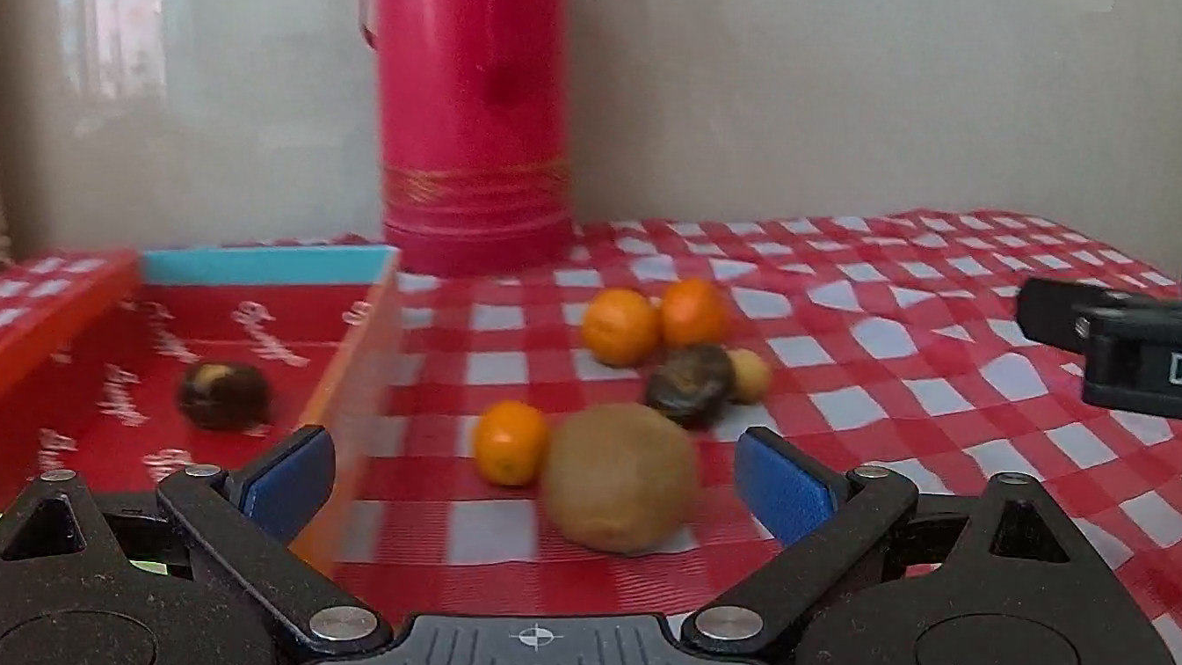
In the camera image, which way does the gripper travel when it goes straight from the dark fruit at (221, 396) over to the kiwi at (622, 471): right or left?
right
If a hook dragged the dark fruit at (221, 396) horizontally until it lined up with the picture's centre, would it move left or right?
right
